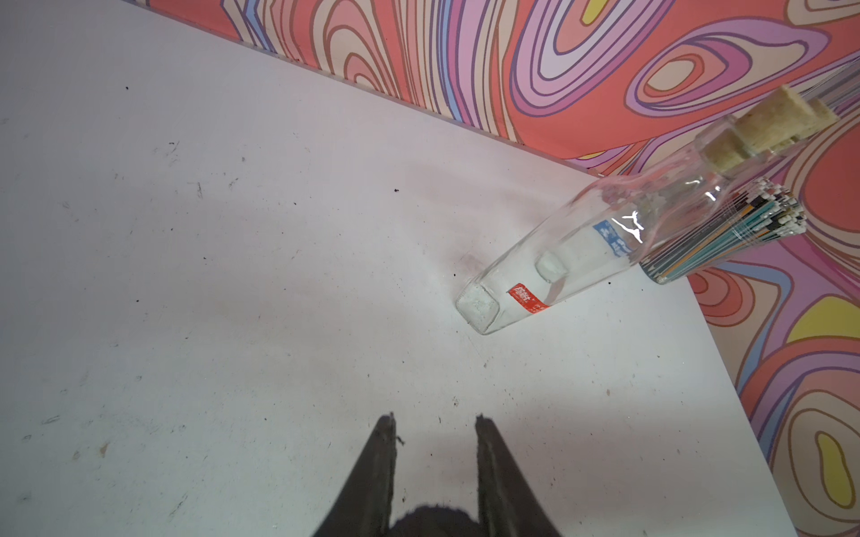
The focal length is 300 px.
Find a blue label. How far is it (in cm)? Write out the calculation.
Position in the image: (604, 228)
Edges: (599, 223), (625, 255)
Span in the image = sqrt((625 - 599)**2 + (255 - 223)**2) = 41 px
Actual span ~ 2.6 cm
Distance from the camera = focal length * actual span / span in the image = 300 * 2.6 / 41 = 19.0 cm
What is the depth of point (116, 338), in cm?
21.7
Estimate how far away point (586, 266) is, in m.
0.22
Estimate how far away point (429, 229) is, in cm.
37.8
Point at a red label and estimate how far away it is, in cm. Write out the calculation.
Position in the image: (521, 293)
Edges: (513, 287), (540, 310)
Span in the image = sqrt((540 - 513)**2 + (310 - 287)**2) = 35 px
Actual span ~ 3.0 cm
Distance from the camera = focal length * actual span / span in the image = 300 * 3.0 / 35 = 25.7 cm
